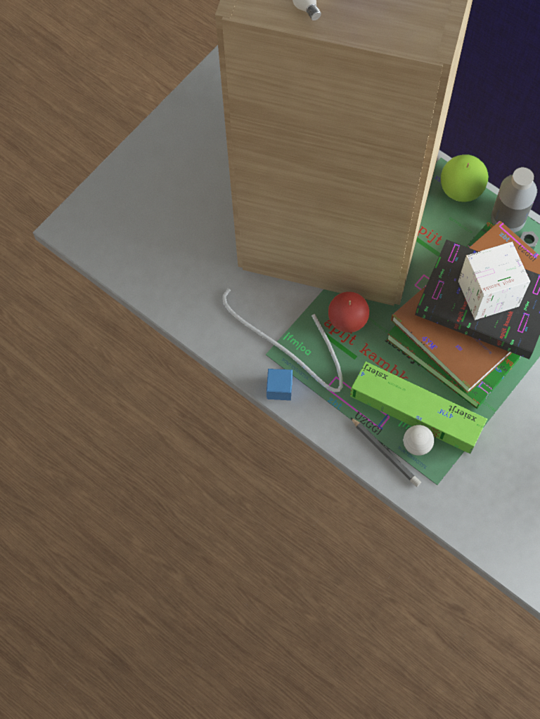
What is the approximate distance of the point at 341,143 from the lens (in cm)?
136.4

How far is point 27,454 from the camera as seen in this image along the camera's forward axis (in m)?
2.646

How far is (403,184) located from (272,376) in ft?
1.243

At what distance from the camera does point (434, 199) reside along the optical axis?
5.898ft

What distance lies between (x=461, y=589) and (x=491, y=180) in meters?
0.889

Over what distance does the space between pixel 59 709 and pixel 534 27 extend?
164.9cm

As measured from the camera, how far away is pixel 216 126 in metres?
1.856

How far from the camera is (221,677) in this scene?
2.455m

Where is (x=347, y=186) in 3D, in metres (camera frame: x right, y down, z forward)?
(0.098, -0.218, 1.450)

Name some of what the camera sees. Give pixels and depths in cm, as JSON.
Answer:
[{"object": "book", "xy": [459, 317], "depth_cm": 164.8}, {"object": "bulb", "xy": [308, 8], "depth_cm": 119.3}]

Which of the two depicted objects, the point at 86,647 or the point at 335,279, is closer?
the point at 335,279

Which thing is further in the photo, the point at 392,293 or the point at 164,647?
the point at 164,647

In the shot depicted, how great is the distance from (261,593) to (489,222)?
3.633 feet

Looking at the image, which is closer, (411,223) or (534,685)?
(411,223)

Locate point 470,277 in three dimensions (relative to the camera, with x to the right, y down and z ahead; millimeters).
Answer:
(279, -114, 1603)

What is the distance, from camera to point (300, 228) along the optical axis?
5.203 ft

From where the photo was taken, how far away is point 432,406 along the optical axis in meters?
1.632

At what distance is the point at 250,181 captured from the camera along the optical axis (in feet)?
4.934
